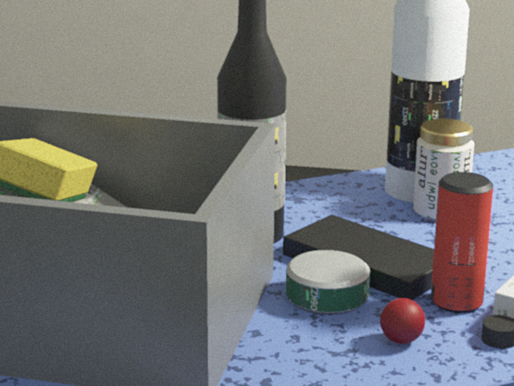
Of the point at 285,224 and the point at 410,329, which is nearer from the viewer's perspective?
the point at 410,329

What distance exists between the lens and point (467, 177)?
3.826ft

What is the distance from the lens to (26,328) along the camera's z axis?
1.04 metres

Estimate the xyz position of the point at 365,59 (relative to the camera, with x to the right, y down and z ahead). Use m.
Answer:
(0.335, -0.412, 3.689)

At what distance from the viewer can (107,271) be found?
1.00m

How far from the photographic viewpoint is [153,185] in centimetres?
124.3

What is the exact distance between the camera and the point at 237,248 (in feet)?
3.56

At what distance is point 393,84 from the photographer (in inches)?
56.44

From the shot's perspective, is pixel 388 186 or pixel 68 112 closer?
pixel 68 112

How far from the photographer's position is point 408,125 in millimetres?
1427

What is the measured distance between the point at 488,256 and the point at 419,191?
130 millimetres

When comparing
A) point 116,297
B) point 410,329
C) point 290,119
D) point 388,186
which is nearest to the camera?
point 116,297

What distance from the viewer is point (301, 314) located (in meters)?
1.18

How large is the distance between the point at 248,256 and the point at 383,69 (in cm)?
262.3

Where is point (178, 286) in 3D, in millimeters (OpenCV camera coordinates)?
(-65, 78, 995)

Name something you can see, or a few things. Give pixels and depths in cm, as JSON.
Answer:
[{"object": "can", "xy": [328, 282], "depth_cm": 117.1}, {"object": "ball", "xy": [402, 321], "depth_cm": 110.6}]

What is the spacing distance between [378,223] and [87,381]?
473mm

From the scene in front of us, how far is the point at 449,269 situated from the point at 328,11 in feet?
8.41
